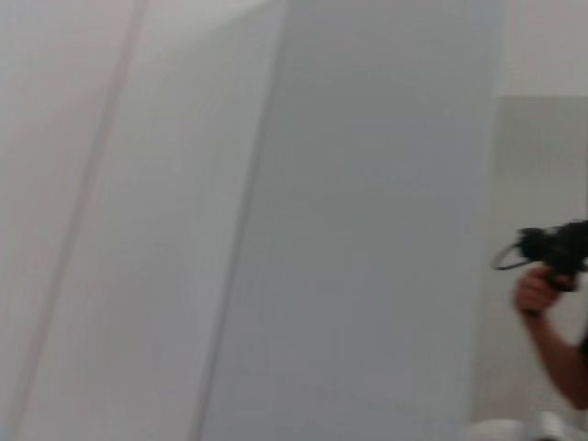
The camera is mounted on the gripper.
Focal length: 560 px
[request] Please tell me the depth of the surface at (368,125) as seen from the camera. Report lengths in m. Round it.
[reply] 0.88 metres
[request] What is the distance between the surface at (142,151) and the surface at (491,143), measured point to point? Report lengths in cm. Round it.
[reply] 51 centimetres
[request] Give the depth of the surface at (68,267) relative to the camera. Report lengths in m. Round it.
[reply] 0.54 metres
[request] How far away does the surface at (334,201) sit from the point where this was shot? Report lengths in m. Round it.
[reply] 0.86 metres
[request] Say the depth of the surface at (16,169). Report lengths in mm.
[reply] 476 millimetres
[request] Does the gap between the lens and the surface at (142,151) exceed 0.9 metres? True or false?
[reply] false
